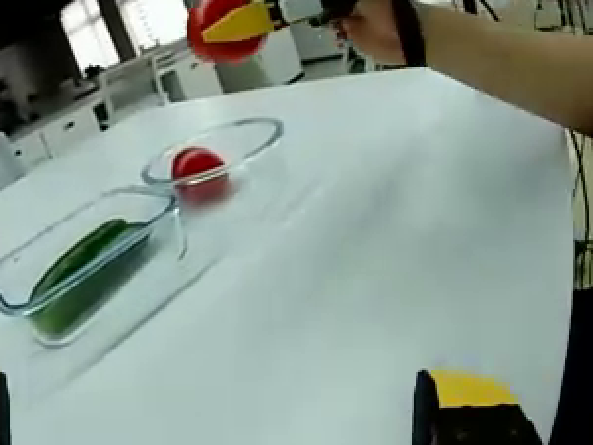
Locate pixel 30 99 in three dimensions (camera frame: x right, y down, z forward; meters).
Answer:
(-2.625, -1.200, 3.415)

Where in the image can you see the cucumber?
(83, 256)

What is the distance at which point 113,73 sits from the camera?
2444 millimetres

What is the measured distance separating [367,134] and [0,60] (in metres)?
4.175

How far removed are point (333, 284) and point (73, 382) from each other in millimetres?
206

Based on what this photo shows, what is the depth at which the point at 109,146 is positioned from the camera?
3.146 feet

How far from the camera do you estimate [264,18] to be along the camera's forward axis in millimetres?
299

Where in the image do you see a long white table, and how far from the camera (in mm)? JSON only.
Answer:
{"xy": [393, 284], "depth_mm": 284}

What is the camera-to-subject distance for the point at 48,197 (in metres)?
0.716

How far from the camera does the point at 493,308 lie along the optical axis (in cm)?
23.6

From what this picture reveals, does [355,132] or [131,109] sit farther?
[131,109]

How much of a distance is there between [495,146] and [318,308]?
265 mm

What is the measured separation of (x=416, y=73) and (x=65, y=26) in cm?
445.0

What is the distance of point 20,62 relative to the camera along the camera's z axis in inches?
129.52

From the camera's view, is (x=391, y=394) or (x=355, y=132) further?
(x=355, y=132)

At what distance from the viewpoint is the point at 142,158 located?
2.485 ft

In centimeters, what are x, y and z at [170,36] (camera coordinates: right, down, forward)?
(-147.1, -224.8, 451.6)

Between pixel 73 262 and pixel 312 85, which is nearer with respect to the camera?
pixel 73 262

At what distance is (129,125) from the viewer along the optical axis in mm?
1140
